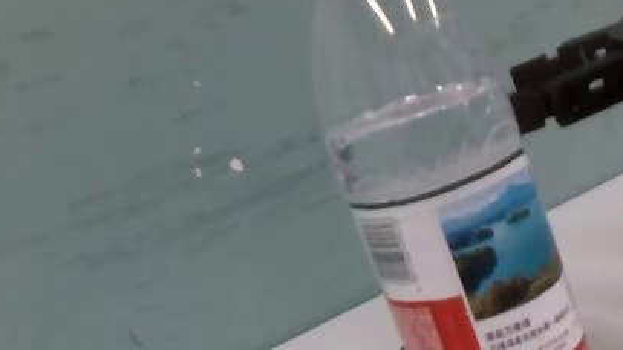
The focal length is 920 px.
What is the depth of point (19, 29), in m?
0.544
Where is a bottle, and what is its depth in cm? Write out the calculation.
Pixel: (418, 121)
Edge pixels: (358, 226), (528, 170)
Apparent size = √((528 − 358)² + (226 − 170)²) = 179 px
True size ≈ 5.9 cm
Distance = focal length × true size ÷ apparent size = 920 × 5.9 ÷ 179 = 30.3 cm
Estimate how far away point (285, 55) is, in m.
0.607
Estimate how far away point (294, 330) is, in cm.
62.8
